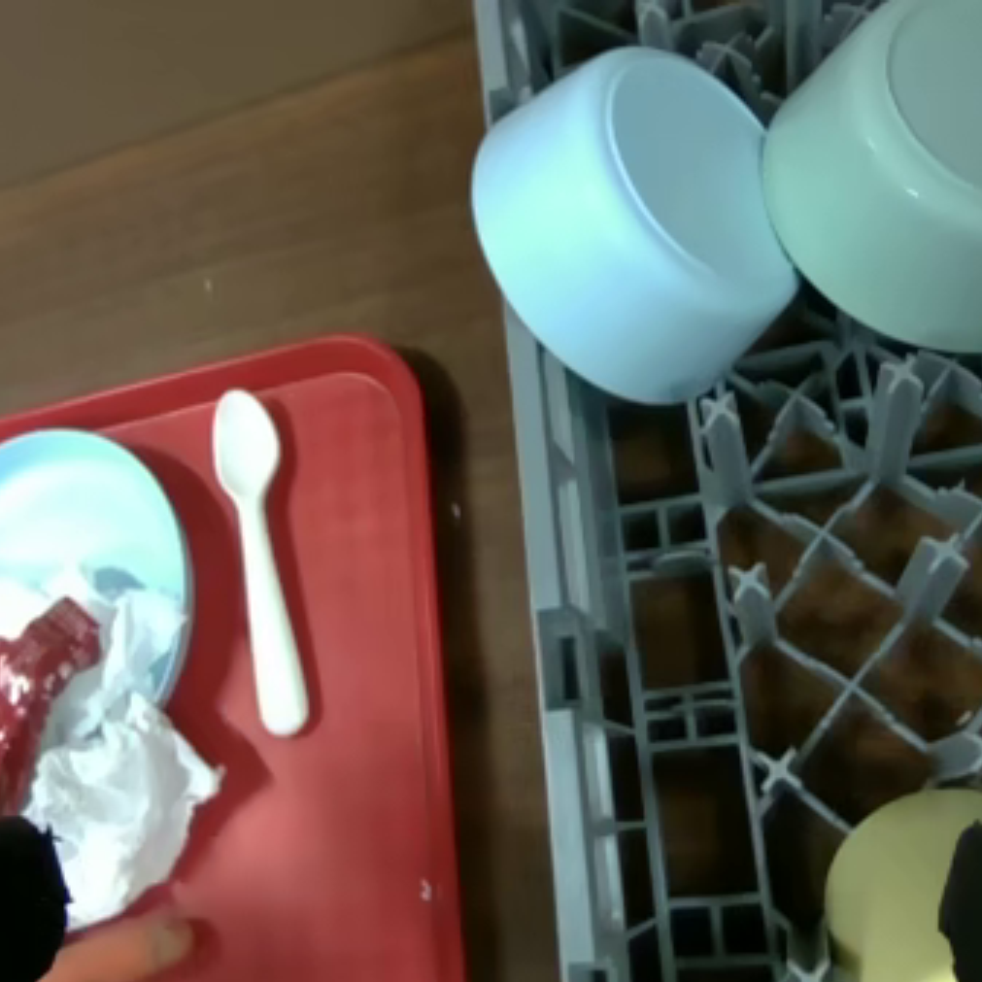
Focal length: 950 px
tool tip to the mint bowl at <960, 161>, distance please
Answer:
The mint bowl at <960, 161> sits 255 millimeters from the gripper's fingertips.
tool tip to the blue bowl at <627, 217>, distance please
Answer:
The blue bowl at <627, 217> sits 220 millimeters from the gripper's fingertips.
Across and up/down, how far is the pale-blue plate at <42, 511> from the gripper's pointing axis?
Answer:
Aligning the claw with the pale-blue plate at <42, 511> in the gripper frame takes 227 millimeters to the left and 117 millimeters down.
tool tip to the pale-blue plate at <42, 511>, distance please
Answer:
The pale-blue plate at <42, 511> sits 434 millimeters from the gripper's fingertips.
